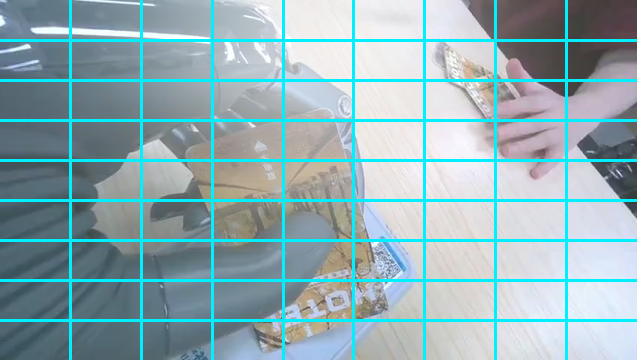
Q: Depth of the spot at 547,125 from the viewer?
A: about 33.4 centimetres
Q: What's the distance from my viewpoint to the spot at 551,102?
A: about 33.7 centimetres
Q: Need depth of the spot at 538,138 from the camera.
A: about 34.0 centimetres
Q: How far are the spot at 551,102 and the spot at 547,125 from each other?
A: about 2.6 centimetres
